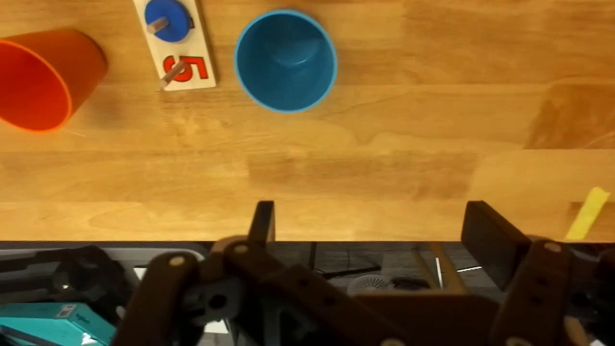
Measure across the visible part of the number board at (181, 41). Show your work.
Real span ≈ 5.6 cm
Edge pixels: (149, 48), (205, 36)
Apparent span = √((205 − 149)² + (48 − 36)²) = 57 px
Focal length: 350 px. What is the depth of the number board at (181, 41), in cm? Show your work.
Depth = focal length × real span ÷ apparent span = 350 × 5.6 ÷ 57 = 34.4 cm
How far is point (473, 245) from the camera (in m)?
0.152
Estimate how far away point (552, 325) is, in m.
0.074
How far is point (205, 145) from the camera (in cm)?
40.4
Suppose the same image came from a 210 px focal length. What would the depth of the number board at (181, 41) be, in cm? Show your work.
Depth = focal length × real span ÷ apparent span = 210 × 5.6 ÷ 57 = 20.6 cm
